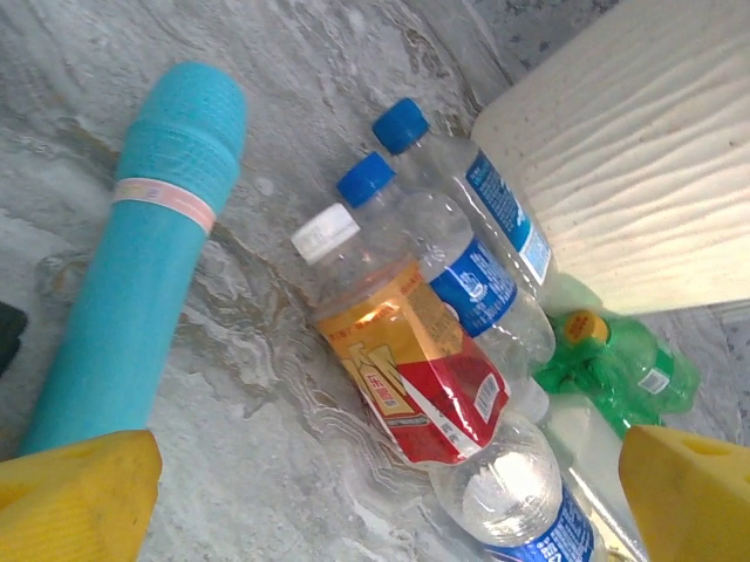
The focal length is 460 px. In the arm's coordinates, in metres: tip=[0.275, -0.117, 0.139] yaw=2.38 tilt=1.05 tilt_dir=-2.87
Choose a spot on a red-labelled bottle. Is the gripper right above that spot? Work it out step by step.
Red-labelled bottle: at (410, 363)
Spot straight below the gripper: (177, 463)
Gap right in the image ≈ 0.075 m
Gap up in the image ≈ 0.041 m
Image right, in the arm's axes = (cos(yaw), sin(yaw)) = (cos(2.38), sin(2.38)) = (-0.724, 0.690)
Image up, in the arm's axes = (-sin(yaw), cos(yaw)) = (-0.690, -0.724)
Move = gap right · image right + gap up · image up = 0.075 · (-0.724, 0.690) + 0.041 · (-0.690, -0.724) = (-0.083, 0.022) m
Target = tip + move = (0.275, -0.117) + (-0.083, 0.022) = (0.192, -0.095) m
Distance to move = √((-0.083)² + 0.022²) = 0.086 m
Lined up (within 0.02 m)? 0.086 ≥ 0.02, so no
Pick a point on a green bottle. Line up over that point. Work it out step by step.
Green bottle: at (621, 363)
Spot straight below the gripper: (177, 463)
Gap right in the image ≈ 0.278 m
Gap up in the image ≈ 0.069 m
Image right, in the arm's axes = (cos(yaw), sin(yaw)) = (cos(2.38), sin(2.38)) = (-0.724, 0.690)
Image up, in the arm's axes = (-sin(yaw), cos(yaw)) = (-0.690, -0.724)
Move = gap right · image right + gap up · image up = 0.278 · (-0.724, 0.690) + 0.069 · (-0.690, -0.724) = (-0.249, 0.142) m
Target = tip + move = (0.275, -0.117) + (-0.249, 0.142) = (0.026, 0.025) m
Distance to move = √((-0.249)² + 0.142²) = 0.287 m
Lined up before moving (within 0.02 m)? 0.287 ≥ 0.02, so no
